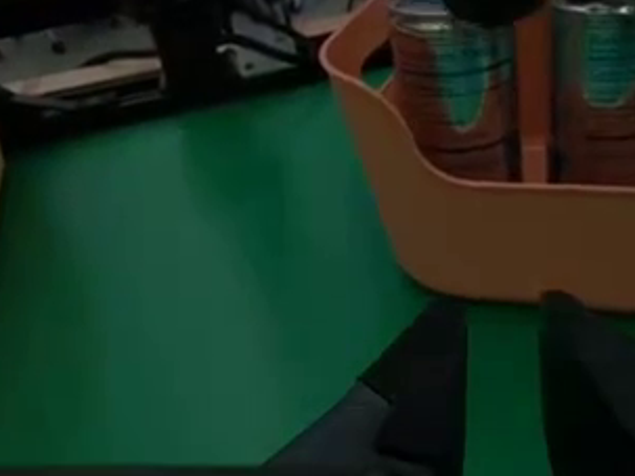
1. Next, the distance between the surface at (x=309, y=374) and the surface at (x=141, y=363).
0.084 m.
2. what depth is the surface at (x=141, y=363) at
0.337 m.
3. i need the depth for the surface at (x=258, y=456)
0.277 m.
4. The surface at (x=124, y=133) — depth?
0.566 m.
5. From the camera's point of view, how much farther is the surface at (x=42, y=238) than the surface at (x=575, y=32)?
0.196 m.
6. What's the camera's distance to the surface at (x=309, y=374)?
0.307 m.
